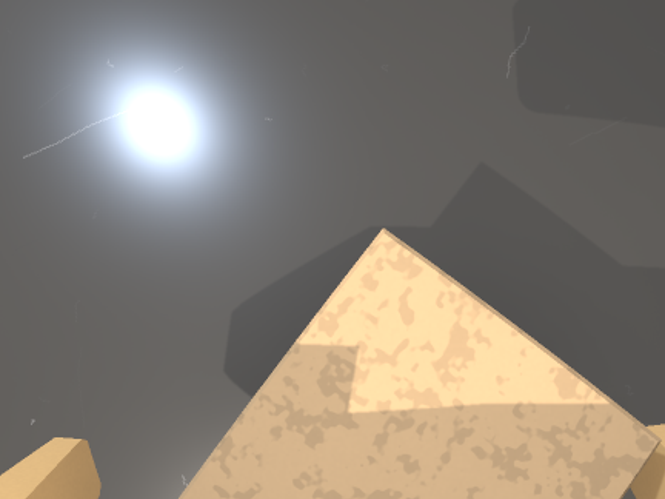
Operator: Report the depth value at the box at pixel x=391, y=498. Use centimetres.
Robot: ~7.2 centimetres.
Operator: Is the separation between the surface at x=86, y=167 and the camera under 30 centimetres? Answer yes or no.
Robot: Yes.
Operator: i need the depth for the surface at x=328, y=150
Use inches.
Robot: ~6.2 inches.
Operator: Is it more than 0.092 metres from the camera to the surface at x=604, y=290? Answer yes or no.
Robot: Yes.
